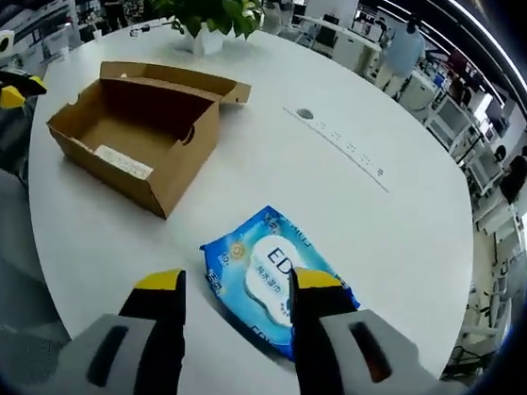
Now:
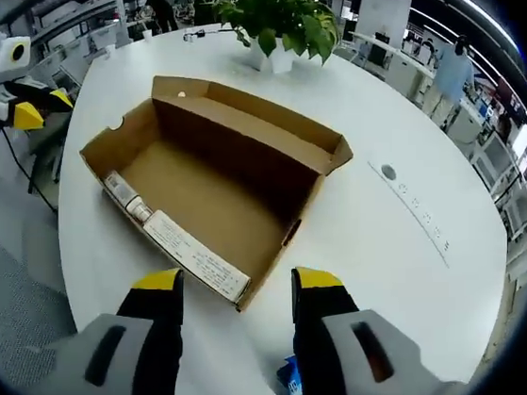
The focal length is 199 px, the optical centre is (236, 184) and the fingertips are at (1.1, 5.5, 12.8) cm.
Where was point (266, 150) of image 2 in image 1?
[178, 94]
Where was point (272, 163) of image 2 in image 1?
[184, 104]
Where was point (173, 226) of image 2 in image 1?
[113, 151]
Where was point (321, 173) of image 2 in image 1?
[215, 101]
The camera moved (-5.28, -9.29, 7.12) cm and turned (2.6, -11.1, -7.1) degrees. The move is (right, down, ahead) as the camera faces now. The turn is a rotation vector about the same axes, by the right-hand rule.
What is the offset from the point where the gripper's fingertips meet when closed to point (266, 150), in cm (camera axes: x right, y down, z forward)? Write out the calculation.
Match in image 1: (178, 94)
Lens distortion: too large to triangulate
Depth ~ 22.5 cm
Right of the camera = (x - centre x) * depth / focal length = (266 - 236) * 22.5 / 199 = 3.4 cm
Down from the camera = (y - centre y) * depth / focal length = (150 - 184) * 22.5 / 199 = -3.8 cm
Offset = (right, down, depth) - fingertips = (3.4, -3.8, 22.5) - (1.1, 5.5, 12.8) = (2.3, -9.3, 9.7) cm
If I closed now, would that point be between the fingertips? no
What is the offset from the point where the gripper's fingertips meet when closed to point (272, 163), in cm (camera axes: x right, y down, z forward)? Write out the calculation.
Match in image 1: (184, 104)
Lens distortion: too large to triangulate
Depth ~ 23.1 cm
Right of the camera = (x - centre x) * depth / focal length = (272 - 236) * 23.1 / 199 = 4.2 cm
Down from the camera = (y - centre y) * depth / focal length = (163 - 184) * 23.1 / 199 = -2.4 cm
Offset = (right, down, depth) - fingertips = (4.2, -2.4, 23.1) - (1.1, 5.5, 12.8) = (3.1, -7.9, 10.3) cm
If I closed now, would that point be between the fingertips? no
